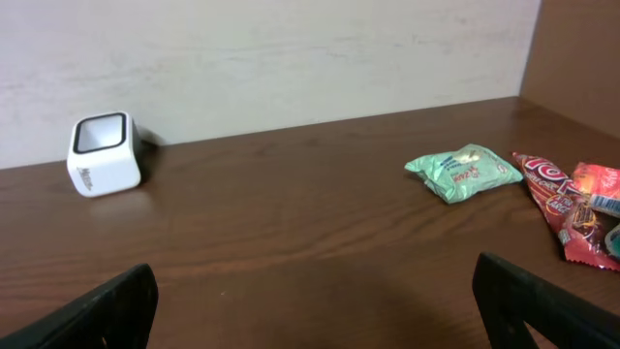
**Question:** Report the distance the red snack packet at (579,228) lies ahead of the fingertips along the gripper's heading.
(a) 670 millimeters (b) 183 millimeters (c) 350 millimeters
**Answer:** b

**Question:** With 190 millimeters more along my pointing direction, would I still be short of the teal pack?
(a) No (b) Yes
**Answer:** b

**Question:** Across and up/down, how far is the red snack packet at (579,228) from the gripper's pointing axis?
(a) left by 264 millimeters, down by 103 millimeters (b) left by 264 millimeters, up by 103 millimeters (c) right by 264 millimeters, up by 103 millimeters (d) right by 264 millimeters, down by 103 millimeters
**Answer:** d

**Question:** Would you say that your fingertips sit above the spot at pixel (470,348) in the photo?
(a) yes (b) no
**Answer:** a

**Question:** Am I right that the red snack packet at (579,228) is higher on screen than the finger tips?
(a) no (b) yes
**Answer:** b

